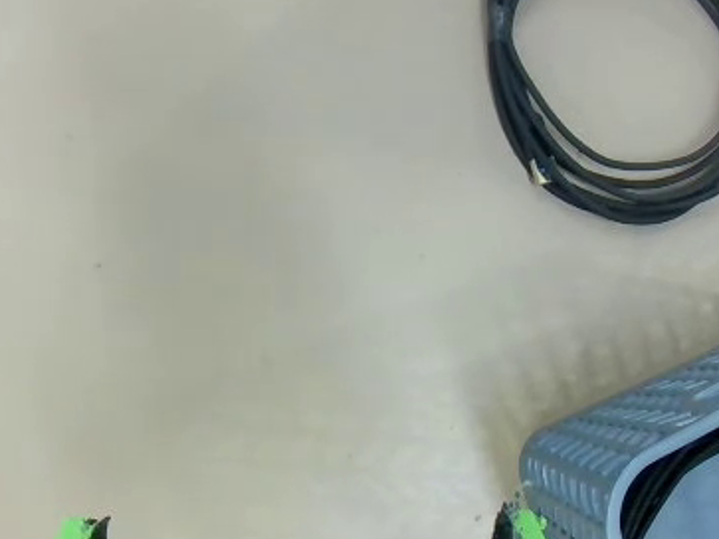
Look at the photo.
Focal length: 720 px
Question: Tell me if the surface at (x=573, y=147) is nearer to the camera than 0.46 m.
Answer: yep

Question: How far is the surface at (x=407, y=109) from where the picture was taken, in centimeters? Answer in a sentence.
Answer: The surface at (x=407, y=109) appears at a camera distance of 34.6 cm.

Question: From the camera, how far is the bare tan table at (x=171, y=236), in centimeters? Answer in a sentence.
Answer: Seen from the camera, the bare tan table at (x=171, y=236) lies at a depth of 33.0 cm.

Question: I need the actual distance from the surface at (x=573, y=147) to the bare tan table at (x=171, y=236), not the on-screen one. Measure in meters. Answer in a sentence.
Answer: Going straight from the surface at (x=573, y=147) to the bare tan table at (x=171, y=236) covers 0.202 m.

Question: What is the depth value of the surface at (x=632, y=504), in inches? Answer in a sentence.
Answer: The range from the camera to the surface at (x=632, y=504) is 12.8 in.

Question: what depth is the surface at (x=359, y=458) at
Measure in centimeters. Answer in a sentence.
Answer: The z-distance from the camera to the surface at (x=359, y=458) is 32.9 cm.

